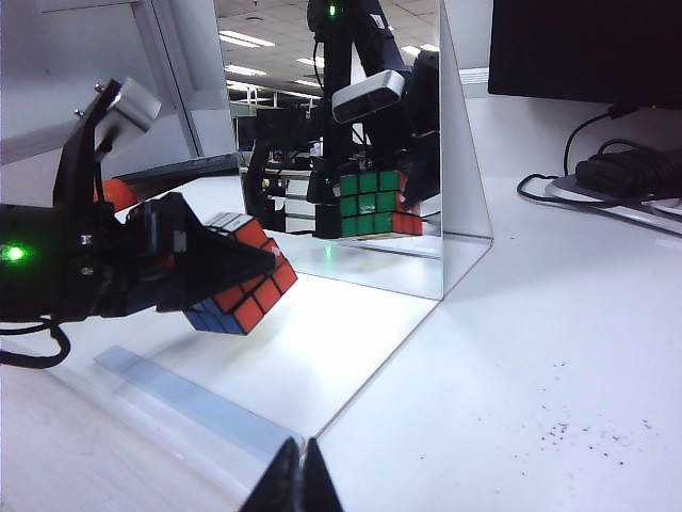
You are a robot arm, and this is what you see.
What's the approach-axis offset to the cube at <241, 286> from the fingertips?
About 18.3 centimeters.
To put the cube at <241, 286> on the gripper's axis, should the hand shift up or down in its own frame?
Down.
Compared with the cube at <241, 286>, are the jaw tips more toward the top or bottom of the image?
Bottom.
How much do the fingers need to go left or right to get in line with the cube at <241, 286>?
Left 6.1 centimeters.
